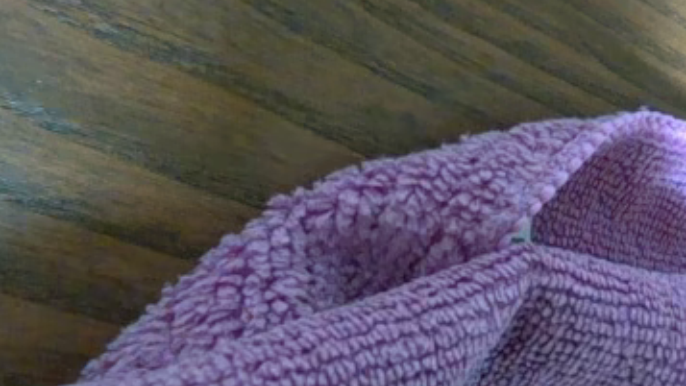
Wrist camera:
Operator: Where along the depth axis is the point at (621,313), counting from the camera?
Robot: Approx. 8.7 cm.
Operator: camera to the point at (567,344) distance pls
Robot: Approx. 8.5 cm.
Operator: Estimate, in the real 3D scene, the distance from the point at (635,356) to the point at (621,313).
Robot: Approx. 0.7 cm.
